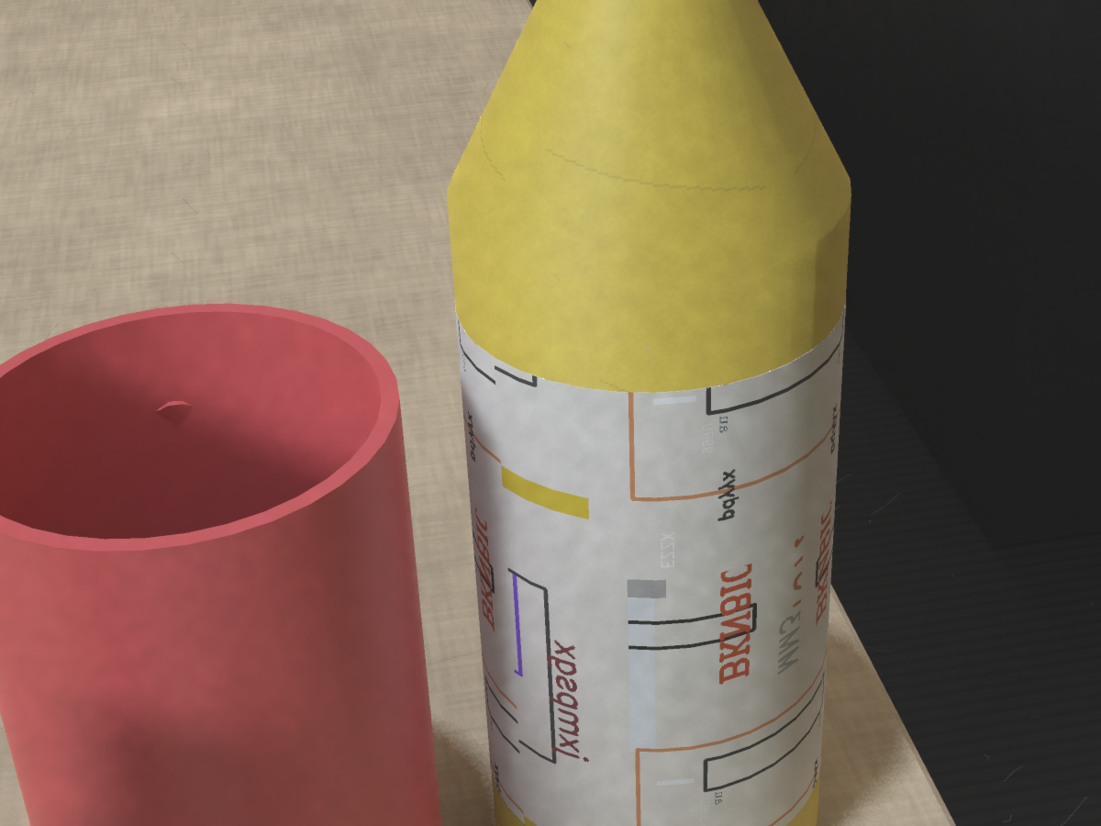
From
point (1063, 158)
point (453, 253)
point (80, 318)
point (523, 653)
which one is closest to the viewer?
point (453, 253)

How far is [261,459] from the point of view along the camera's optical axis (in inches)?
13.39

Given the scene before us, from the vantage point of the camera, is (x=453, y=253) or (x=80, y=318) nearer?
(x=453, y=253)

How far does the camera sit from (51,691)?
0.283m

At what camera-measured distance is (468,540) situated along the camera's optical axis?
0.455 m

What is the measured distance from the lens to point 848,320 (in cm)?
185.7

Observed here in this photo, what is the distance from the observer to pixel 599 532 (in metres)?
0.299

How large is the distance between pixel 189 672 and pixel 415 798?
63 mm

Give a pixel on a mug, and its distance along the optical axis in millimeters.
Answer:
[217,621], 272 millimeters

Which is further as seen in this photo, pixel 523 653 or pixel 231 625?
pixel 523 653

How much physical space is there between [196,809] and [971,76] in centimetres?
126.8

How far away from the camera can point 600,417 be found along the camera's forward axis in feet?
0.941

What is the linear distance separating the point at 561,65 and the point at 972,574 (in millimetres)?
1299

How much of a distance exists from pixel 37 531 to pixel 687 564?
105 millimetres

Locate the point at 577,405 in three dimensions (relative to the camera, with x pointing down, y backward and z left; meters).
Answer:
(-0.001, -0.287, -0.004)

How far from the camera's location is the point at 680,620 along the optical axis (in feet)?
1.009

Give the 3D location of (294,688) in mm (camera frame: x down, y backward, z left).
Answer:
(44, -285, 41)

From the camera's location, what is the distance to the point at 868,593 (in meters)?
1.495
